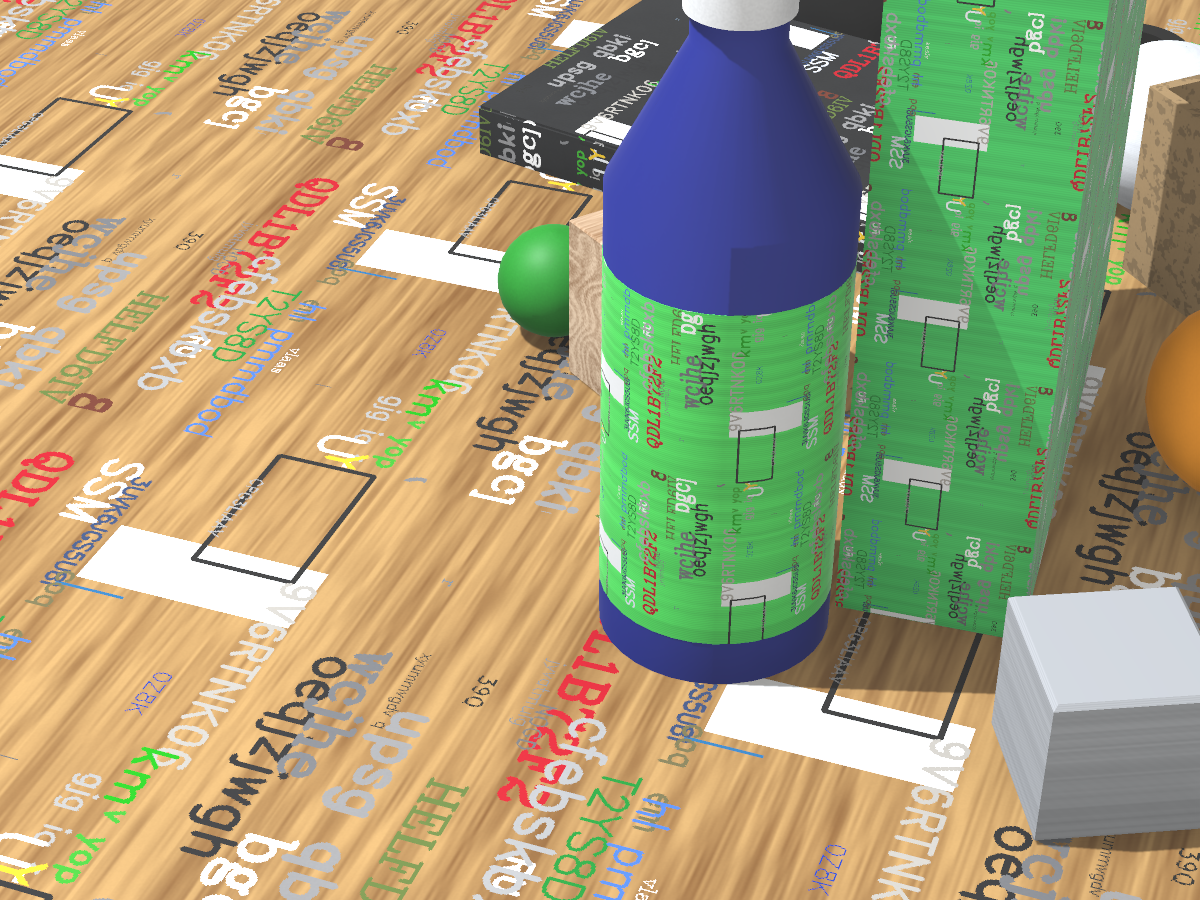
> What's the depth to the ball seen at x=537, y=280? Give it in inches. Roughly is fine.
33 inches
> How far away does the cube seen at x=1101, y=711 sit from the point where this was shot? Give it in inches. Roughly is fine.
25 inches
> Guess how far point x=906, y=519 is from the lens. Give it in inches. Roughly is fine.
28 inches
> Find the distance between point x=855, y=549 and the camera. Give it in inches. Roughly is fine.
28 inches
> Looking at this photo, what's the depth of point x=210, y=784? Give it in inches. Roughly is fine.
26 inches
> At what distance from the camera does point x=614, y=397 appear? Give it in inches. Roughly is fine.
26 inches
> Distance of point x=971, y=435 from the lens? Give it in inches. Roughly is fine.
27 inches
